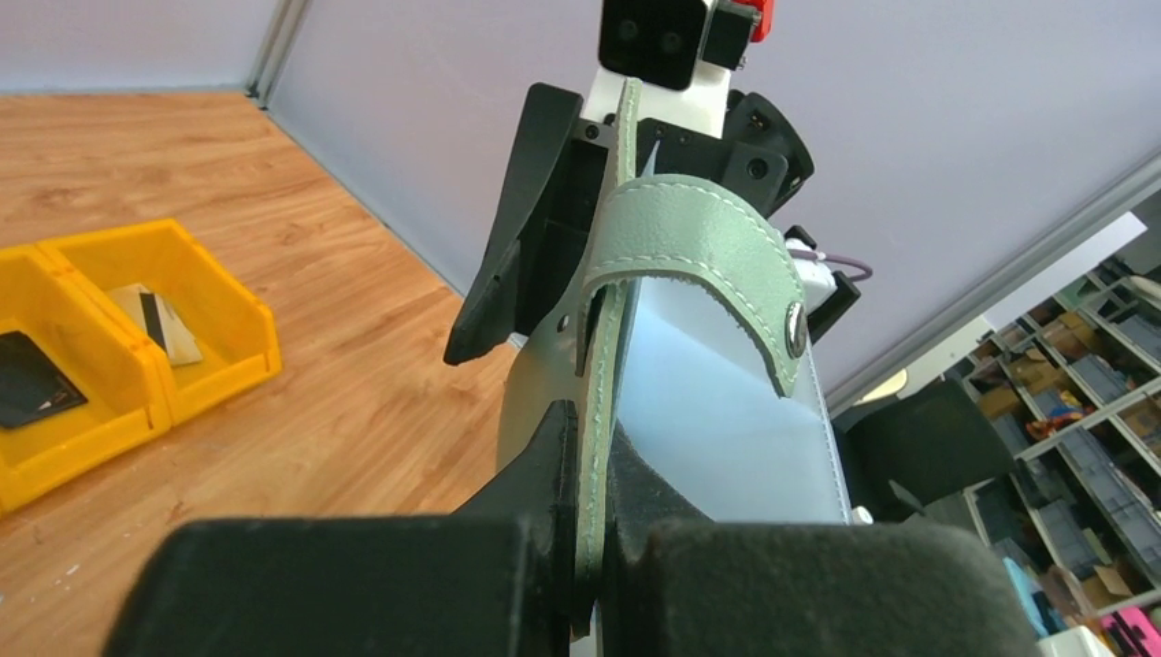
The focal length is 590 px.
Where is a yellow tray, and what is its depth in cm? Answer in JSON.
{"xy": [226, 304], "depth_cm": 58.2}
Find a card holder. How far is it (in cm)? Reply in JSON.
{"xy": [685, 247], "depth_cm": 9.0}
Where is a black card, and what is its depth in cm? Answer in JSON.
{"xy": [28, 377], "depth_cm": 47.9}
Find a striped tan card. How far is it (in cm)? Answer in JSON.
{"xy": [158, 318], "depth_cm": 58.1}
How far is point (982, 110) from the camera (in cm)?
69.5
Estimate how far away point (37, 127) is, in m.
0.644
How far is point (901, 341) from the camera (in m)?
0.825
